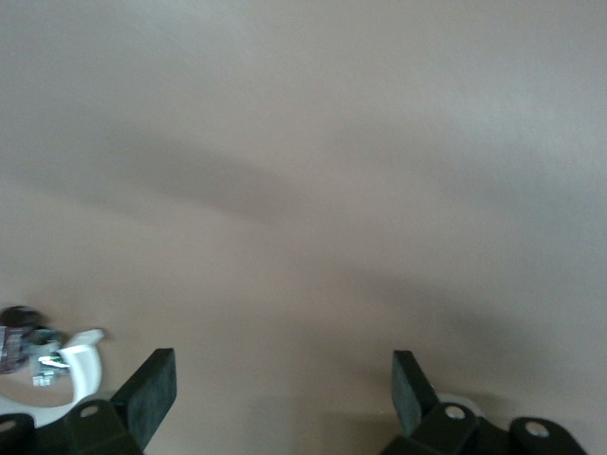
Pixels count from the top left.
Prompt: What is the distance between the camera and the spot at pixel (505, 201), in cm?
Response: 27.8cm

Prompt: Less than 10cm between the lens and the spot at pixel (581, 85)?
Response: nope

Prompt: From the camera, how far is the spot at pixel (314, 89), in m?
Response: 0.256m

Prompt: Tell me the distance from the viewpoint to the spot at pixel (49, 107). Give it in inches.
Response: 10.8in

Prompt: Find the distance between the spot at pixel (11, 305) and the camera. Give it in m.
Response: 0.348m

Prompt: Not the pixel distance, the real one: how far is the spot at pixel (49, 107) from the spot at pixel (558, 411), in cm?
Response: 52.0cm

